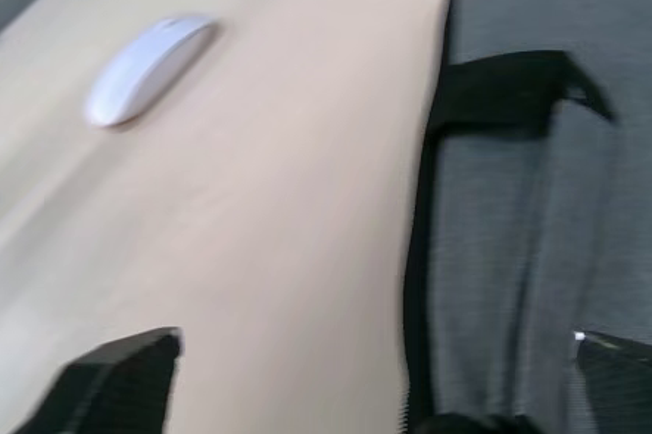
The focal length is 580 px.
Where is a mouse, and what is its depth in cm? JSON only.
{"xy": [150, 68], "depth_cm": 40.6}
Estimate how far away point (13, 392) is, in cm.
28.2
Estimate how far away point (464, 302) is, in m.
0.167
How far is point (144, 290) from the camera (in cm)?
28.4
